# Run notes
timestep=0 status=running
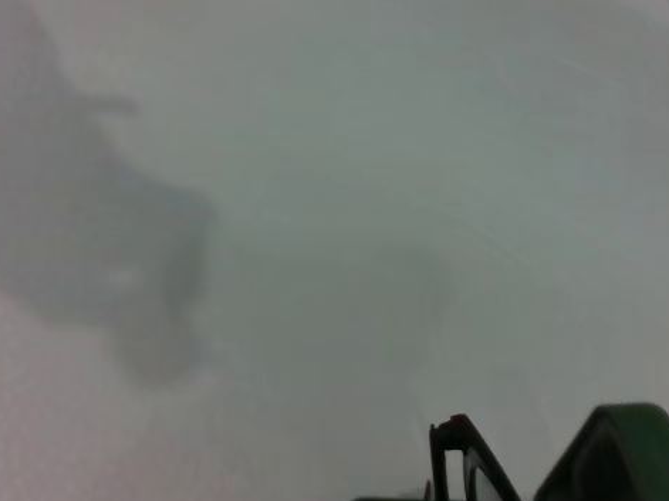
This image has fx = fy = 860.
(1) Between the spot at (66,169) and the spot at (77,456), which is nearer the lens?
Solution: the spot at (77,456)
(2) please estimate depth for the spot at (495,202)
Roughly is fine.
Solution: approximately 36 centimeters
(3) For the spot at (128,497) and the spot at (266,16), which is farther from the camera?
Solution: the spot at (266,16)
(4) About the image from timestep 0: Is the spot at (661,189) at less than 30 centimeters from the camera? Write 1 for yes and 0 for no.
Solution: 0
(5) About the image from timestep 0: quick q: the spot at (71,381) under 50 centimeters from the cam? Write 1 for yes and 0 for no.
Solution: 1
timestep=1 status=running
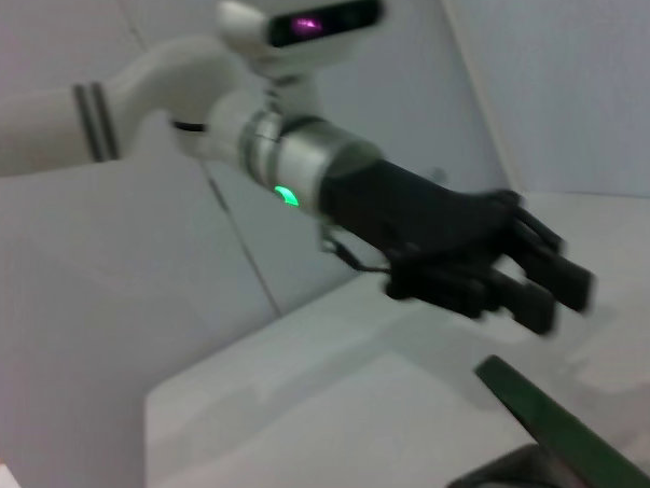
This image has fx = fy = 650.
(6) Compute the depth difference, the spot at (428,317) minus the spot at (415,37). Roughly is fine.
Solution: approximately -20 centimeters
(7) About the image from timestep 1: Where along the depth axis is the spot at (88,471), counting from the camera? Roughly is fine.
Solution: approximately 87 centimeters
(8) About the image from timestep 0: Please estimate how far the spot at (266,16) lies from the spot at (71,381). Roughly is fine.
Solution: approximately 20 centimeters
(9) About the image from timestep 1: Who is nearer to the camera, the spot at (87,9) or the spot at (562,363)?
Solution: the spot at (562,363)
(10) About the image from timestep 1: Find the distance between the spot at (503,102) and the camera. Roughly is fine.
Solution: approximately 88 centimeters
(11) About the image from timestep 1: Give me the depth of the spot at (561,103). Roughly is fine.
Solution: approximately 77 centimeters
